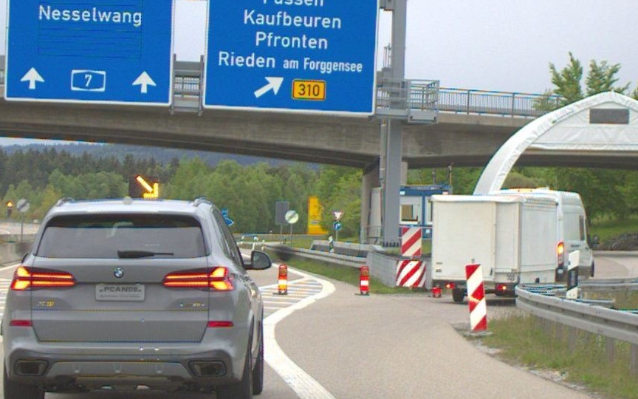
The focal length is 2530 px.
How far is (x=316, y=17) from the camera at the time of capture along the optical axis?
3134 inches

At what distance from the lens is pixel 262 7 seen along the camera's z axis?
7954cm

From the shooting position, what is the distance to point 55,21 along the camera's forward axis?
260 feet

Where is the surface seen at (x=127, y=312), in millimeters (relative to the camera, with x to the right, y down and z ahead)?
(-1433, 837, 18868)

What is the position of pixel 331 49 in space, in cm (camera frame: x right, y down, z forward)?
(41, -468, 7963)

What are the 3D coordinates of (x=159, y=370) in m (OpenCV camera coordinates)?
(-1.19, 1.26, 18.81)

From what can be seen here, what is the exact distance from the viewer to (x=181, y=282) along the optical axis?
18903 mm

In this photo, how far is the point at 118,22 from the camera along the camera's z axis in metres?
79.3

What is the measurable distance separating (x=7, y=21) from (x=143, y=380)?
6115 cm

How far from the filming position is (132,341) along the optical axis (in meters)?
18.8

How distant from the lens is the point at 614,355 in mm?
28417

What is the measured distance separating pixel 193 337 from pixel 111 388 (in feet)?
2.46

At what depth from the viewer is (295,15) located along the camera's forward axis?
261 ft

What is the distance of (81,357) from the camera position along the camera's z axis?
18.8 meters
